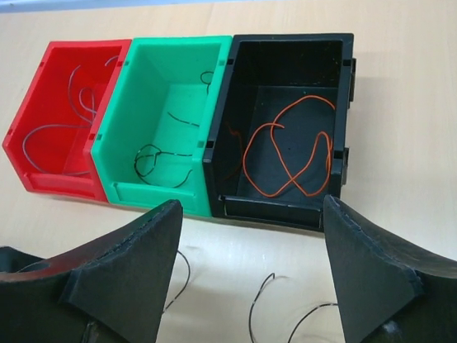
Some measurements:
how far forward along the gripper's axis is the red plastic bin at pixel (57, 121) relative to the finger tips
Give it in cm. 21.8 centimetres
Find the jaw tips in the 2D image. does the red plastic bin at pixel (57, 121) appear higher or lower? higher
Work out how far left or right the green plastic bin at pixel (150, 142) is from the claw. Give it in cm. 13.0 centimetres to the left
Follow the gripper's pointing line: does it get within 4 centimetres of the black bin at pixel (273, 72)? no
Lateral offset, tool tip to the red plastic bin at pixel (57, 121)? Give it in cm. 25.0 centimetres to the left
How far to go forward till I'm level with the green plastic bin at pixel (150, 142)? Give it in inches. 7.6 inches
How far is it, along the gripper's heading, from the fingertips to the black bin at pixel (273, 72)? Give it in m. 0.232 metres
